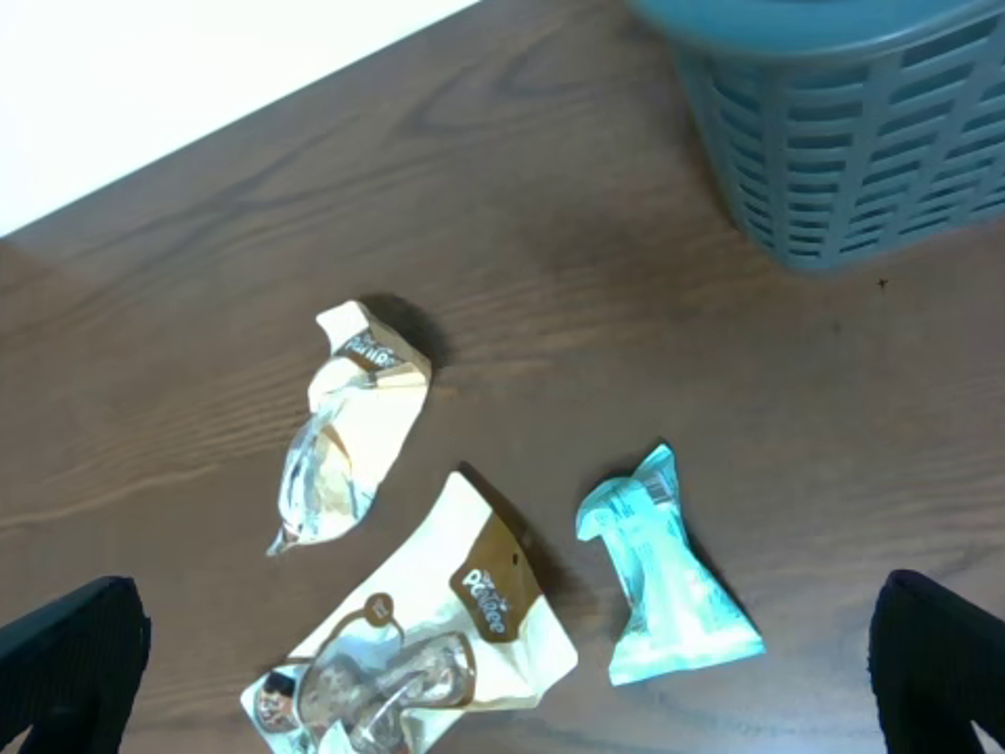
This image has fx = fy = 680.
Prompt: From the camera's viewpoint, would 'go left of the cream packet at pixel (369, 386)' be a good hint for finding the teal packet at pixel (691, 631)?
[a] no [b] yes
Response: [a] no

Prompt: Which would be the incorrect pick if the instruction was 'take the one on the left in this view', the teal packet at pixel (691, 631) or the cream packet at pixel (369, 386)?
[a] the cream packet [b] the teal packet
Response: [b] the teal packet

